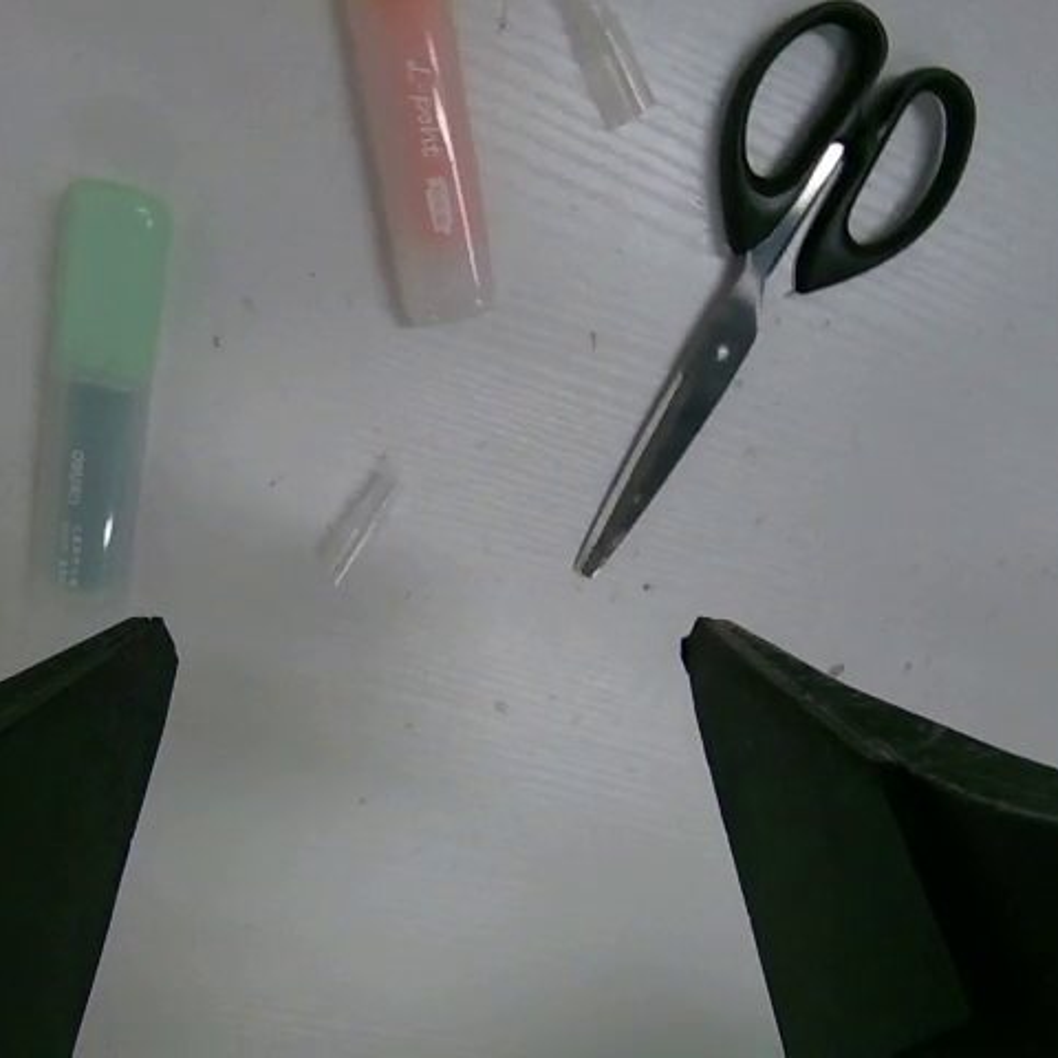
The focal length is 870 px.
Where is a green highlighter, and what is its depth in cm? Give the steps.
Position in the image: (104, 378)
Edges: (69, 589), (118, 186)
Size in pixels = √((118 − 69)² + (589 − 186)²) = 406 px
True size ≈ 9.9 cm
Depth = focal length × true size / size in pixels = 870 × 9.9 / 406 = 21.2 cm
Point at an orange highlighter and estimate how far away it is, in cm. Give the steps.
Position in the image: (417, 155)
Edges: (374, 164), (471, 147)
Size in pixels = √((471 − 374)² + (164 − 147)²) = 98 px
True size ≈ 2.4 cm
Depth = focal length × true size / size in pixels = 870 × 2.4 / 98 = 21.3 cm
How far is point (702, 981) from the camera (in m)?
0.299
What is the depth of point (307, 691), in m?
0.250
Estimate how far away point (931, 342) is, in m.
0.240
